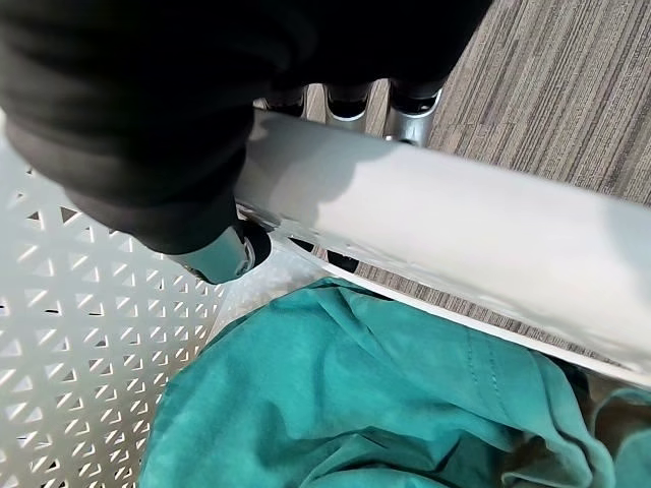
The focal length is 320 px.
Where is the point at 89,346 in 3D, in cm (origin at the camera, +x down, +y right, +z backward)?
(3.7, -9.4, -13.7)

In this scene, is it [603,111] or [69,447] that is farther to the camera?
[603,111]

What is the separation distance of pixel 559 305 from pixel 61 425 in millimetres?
194

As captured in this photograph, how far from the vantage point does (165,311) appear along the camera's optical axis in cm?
17.4

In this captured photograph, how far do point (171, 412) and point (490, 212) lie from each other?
7.39 inches

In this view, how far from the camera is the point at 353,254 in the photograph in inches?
3.91

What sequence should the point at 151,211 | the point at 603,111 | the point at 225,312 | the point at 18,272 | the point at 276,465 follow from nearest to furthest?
the point at 151,211, the point at 18,272, the point at 276,465, the point at 225,312, the point at 603,111

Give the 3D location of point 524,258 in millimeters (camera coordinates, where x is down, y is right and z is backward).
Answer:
(0, 44, -66)

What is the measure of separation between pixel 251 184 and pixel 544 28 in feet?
3.22

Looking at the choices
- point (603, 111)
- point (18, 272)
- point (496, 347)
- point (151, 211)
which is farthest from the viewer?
point (603, 111)

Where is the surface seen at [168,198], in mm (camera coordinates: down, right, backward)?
(-12, -27, -62)

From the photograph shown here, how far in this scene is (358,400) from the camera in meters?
0.17

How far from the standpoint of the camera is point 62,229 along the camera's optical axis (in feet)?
0.36

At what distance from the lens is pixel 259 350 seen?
189 millimetres

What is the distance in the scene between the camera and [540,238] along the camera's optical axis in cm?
6.5

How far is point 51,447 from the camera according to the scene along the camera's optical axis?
15.0 cm

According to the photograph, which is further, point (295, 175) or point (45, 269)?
point (45, 269)

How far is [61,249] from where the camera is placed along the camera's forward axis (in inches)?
4.44

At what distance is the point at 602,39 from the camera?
2.060 ft

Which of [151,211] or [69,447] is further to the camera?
[69,447]

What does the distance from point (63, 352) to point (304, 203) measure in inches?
4.66

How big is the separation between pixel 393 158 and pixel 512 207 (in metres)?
0.03
